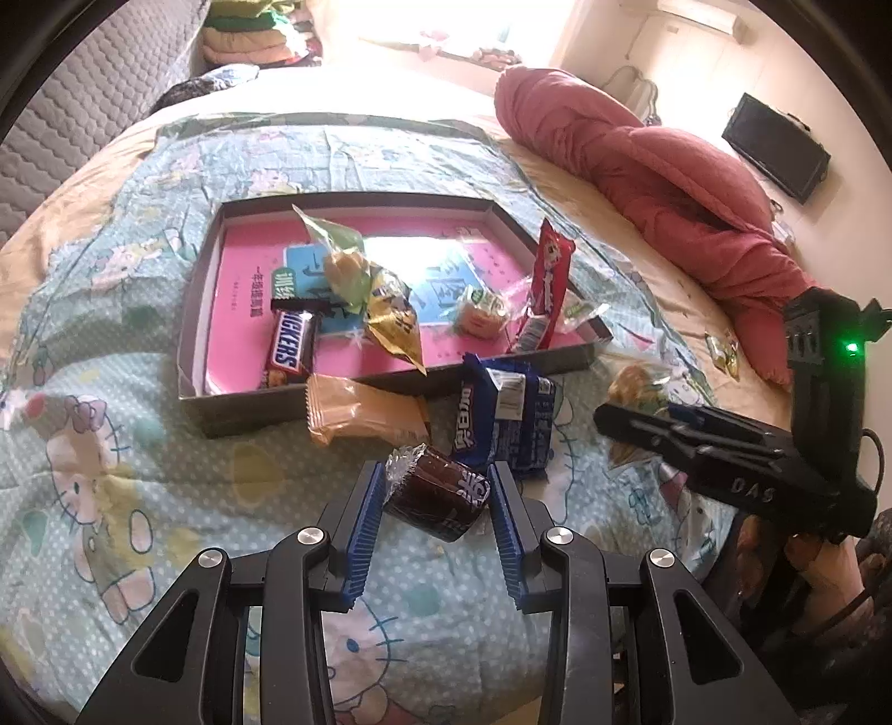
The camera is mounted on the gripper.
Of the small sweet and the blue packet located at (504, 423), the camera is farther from the small sweet.
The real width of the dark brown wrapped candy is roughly 3.6cm.
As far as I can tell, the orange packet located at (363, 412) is 15.3cm from the camera.
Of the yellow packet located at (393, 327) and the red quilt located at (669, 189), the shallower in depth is the yellow packet.
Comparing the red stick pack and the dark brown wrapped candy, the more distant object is the red stick pack.
